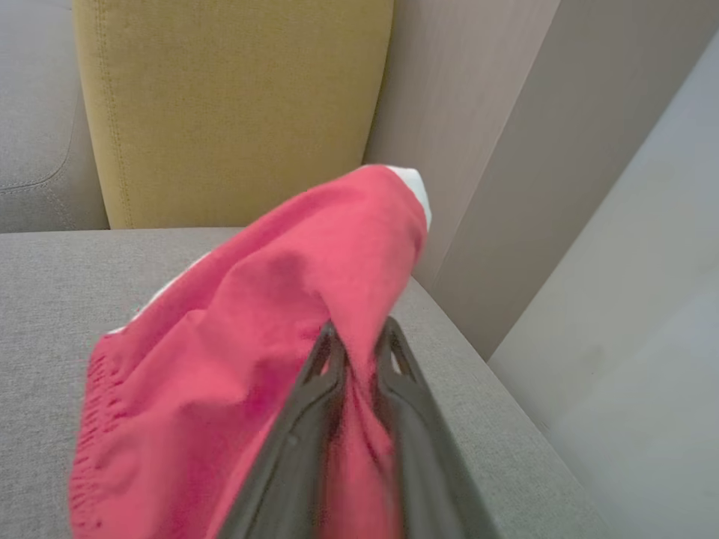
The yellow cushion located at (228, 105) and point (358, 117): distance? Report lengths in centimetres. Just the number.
14.7

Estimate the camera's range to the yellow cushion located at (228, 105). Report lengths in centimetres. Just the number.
37.1

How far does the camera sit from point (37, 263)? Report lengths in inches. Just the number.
10.1

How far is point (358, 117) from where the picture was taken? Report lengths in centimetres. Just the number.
44.4

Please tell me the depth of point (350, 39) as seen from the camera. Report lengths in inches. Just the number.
15.2

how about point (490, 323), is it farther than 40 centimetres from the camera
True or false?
True

